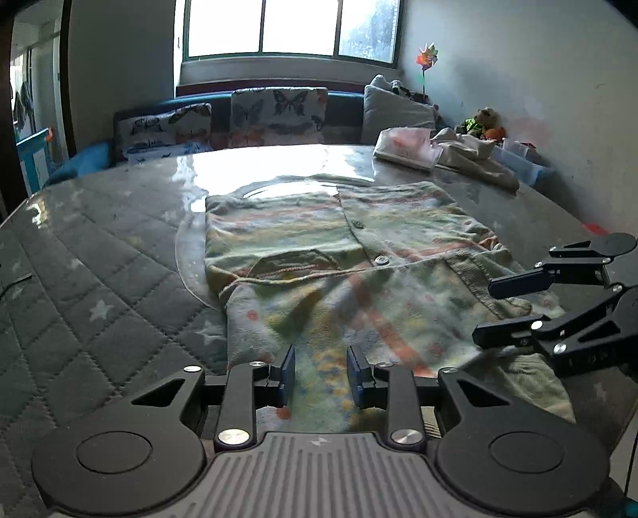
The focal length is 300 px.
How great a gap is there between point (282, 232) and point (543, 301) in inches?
11.16

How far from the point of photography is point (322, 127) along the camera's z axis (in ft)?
5.741

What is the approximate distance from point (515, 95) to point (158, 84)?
7.791 ft

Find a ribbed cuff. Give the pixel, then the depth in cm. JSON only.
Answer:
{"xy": [478, 283], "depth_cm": 24.4}

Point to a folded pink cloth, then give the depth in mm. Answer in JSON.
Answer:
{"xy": [404, 150], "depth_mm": 534}

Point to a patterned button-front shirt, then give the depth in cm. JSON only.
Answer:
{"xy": [359, 247], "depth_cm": 28.9}

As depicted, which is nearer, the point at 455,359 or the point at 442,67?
the point at 455,359

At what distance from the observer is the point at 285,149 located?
0.576 metres

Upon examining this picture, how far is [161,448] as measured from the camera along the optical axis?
51mm

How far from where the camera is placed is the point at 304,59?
208.6 cm

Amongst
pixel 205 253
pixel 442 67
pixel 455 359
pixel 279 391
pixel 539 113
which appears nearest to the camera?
pixel 279 391

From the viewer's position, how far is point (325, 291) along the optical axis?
0.701 ft

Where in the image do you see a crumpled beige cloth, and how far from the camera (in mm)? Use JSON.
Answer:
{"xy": [474, 157], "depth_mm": 588}

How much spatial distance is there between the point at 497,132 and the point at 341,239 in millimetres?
2013

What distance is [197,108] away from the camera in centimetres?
145.6

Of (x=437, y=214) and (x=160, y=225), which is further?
(x=437, y=214)

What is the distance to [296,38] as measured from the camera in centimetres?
204.9

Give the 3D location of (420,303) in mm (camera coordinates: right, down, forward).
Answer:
(74, 16, 214)

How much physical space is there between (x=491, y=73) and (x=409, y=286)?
2.305 meters

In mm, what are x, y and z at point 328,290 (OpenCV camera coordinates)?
(6, 7, 215)

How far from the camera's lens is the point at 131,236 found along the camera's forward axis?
0.289m

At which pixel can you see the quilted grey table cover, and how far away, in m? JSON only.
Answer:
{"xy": [99, 279], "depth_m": 0.229}
